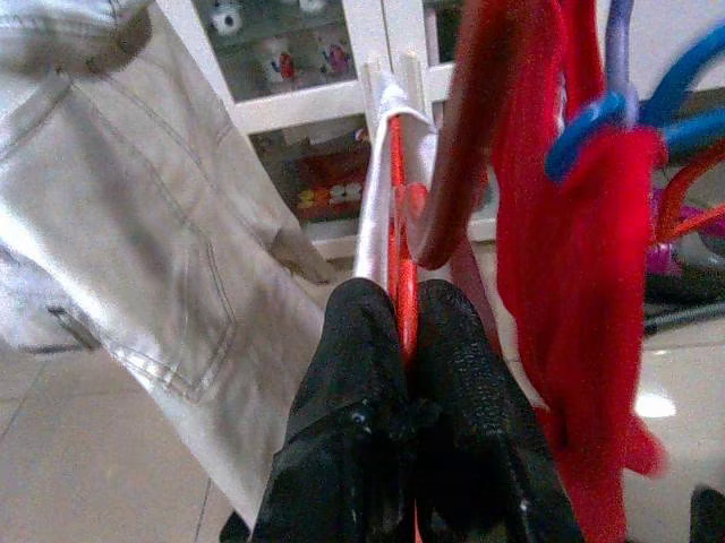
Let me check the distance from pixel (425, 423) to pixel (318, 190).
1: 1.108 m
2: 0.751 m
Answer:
1
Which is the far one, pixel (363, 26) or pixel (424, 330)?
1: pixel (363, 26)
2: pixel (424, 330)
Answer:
1
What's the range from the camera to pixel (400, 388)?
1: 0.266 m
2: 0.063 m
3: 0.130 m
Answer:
2
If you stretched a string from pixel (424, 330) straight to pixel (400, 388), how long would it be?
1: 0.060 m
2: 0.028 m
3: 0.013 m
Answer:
3
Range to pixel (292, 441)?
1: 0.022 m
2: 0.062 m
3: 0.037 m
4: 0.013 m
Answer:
2
